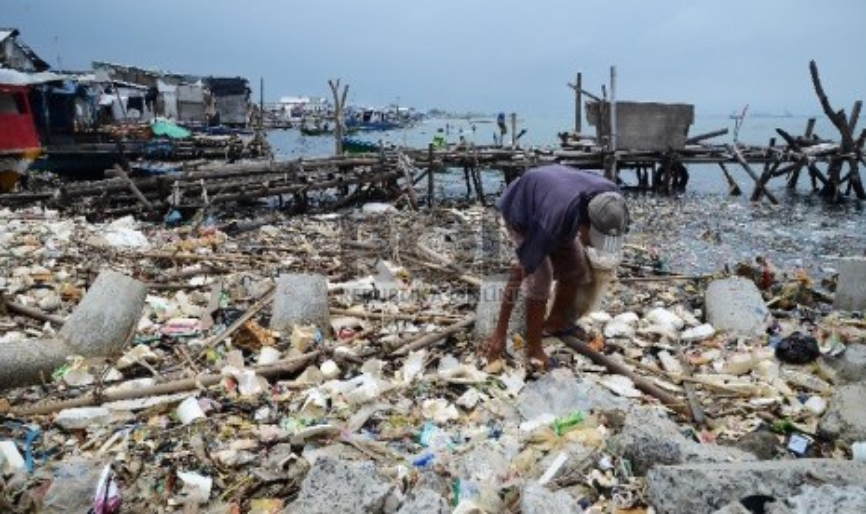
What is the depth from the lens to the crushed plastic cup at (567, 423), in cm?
384.4
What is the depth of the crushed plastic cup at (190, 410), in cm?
403.1
